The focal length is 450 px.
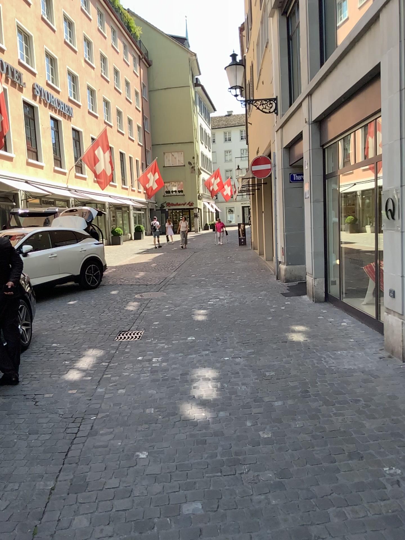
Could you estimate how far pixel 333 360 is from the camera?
185 inches

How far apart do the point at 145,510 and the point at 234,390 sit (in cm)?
176

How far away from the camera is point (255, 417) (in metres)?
3.55

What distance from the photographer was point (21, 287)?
16.2 ft

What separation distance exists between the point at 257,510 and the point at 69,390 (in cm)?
249

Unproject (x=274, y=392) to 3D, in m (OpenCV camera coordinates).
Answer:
(0.63, 1.11, 4.02)

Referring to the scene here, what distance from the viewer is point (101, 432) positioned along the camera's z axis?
137 inches

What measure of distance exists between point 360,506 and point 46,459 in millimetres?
2052

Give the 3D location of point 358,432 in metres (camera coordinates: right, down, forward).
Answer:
(1.10, 1.16, 3.18)

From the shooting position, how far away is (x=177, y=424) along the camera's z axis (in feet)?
11.6

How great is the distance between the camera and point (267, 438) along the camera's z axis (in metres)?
3.19

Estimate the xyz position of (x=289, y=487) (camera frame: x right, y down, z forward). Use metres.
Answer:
(0.50, 1.27, 2.61)

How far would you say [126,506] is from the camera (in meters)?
2.56

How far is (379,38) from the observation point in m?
4.55

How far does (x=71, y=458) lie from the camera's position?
10.2ft
